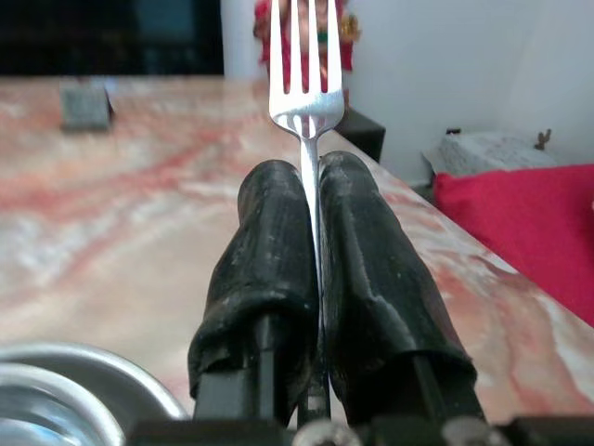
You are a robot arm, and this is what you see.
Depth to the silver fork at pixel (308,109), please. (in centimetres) Approximately 11.5 cm
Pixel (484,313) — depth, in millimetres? Approximately 272 mm
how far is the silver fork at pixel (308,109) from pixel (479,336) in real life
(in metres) Approximately 0.219 m
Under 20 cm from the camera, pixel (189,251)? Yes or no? No
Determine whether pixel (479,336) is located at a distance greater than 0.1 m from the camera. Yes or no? Yes
